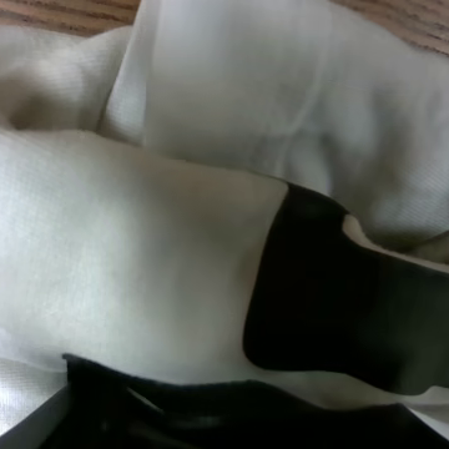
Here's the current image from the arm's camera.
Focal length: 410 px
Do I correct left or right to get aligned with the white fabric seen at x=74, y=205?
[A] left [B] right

A

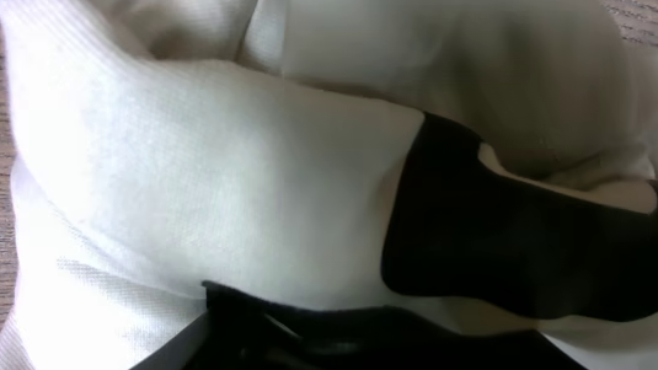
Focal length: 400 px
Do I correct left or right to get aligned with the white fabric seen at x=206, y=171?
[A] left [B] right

A

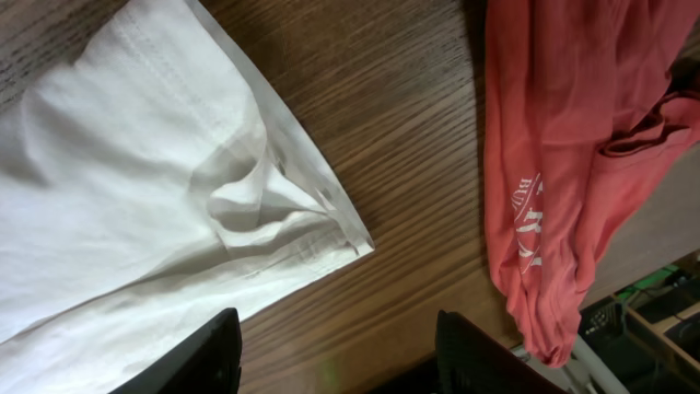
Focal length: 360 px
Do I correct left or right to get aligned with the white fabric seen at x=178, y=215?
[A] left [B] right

A

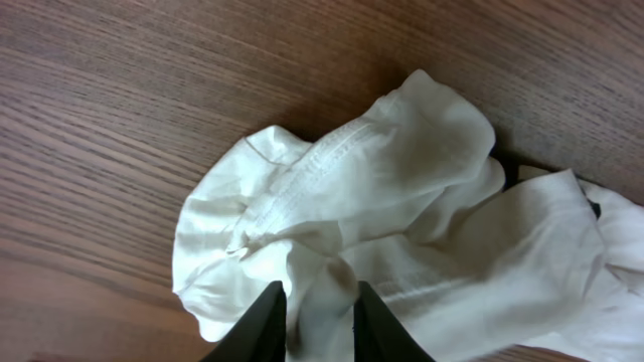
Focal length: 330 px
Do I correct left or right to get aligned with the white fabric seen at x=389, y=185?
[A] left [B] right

B

